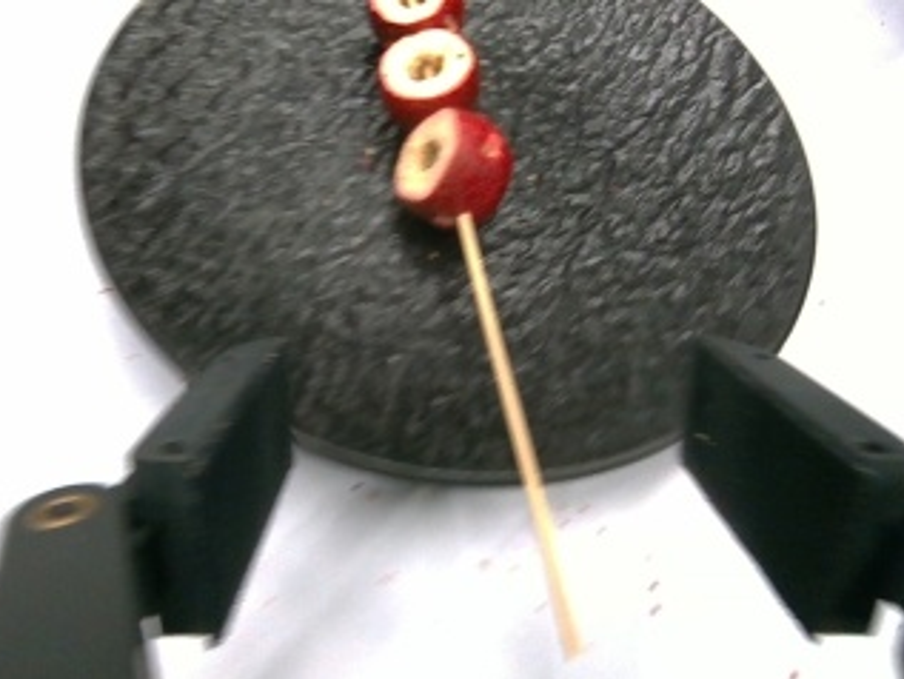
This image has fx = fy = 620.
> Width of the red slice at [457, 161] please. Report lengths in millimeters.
Approximately 31 mm
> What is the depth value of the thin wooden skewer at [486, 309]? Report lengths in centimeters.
Approximately 16.3 cm
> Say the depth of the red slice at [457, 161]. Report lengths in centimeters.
Approximately 16.0 cm
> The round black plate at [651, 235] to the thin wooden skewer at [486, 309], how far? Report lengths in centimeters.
Approximately 5.8 cm
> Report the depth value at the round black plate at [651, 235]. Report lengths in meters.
Approximately 0.181 m
